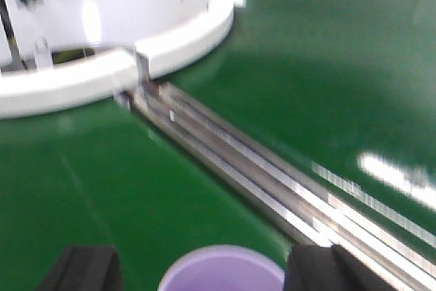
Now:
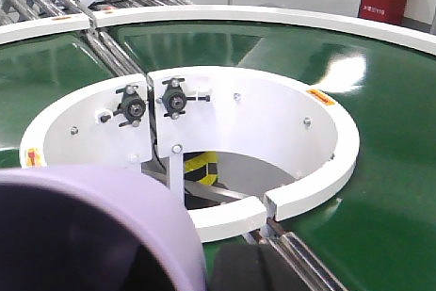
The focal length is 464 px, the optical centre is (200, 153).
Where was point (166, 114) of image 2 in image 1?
[18, 2]
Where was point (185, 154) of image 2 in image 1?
[53, 53]
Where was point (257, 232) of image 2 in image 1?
[131, 92]
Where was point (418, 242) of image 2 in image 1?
[302, 79]
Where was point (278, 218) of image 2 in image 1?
[152, 75]
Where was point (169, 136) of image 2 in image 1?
[29, 30]
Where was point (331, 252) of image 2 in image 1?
[213, 100]
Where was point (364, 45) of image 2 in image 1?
out of view
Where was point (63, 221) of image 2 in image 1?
out of view
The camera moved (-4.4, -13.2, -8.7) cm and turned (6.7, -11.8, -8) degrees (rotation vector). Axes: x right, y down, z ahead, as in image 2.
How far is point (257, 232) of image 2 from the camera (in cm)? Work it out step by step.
Same point in image 1: (131, 92)
Lens distortion: small
Without the rotation = (131, 92) rotated by (-6.7, 11.8, 8) degrees = (232, 145)
Parallax in y = 145 - 232 = -87 px
Pixels from centre = 145 - 153 = -8 px
Depth = (focal length * move down - pixels from centre * move ahead) / parallax = (464 * (-13.2) - (-8) * (-8.7)) / (-87) = (-6124.8 - 69.6) / (-87) = -6194.4 / (-87) = 71.2 cm
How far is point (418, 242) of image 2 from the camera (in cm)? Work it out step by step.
Same point in image 1: (302, 79)
Lens distortion: small
Without the rotation = (302, 79) rotated by (-6.7, 11.8, 8) degrees = (413, 153)
Parallax in y = 153 - 242 = -89 px
Pixels from centre = 153 - 153 = 0 px
Depth = (focal length * move down - pixels from centre * move ahead) / parallax = (464 * (-13.2) - 0 * (-8.7)) / (-89) = (-6124.8 - 0) / (-89) = -6124.8 / (-89) = 68.8 cm
